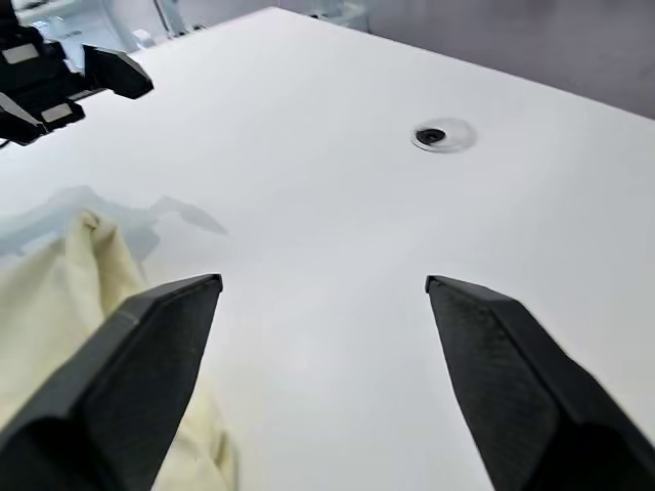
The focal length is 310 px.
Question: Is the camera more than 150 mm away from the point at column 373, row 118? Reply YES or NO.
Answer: YES

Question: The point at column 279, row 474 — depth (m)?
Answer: 0.140

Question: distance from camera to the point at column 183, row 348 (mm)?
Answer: 77

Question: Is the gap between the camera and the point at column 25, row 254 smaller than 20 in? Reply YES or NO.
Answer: YES

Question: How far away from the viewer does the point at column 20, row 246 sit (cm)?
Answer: 28.3

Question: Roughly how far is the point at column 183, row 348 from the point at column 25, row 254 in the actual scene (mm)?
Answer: 304

